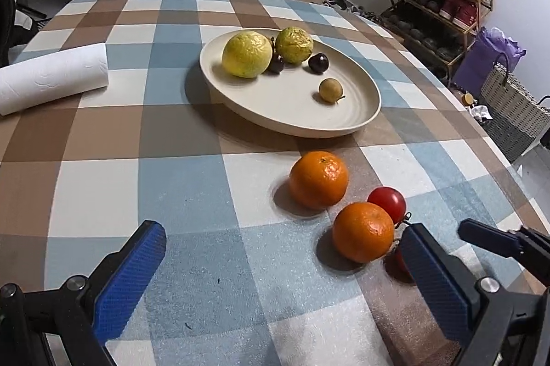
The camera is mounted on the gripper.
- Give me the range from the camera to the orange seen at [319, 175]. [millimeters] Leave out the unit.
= 184
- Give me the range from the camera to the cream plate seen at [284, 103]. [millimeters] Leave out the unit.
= 284
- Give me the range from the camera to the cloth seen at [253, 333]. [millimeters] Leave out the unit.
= 129
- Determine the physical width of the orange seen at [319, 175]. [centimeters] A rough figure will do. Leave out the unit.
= 4
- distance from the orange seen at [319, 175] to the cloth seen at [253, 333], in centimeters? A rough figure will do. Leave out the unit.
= 11
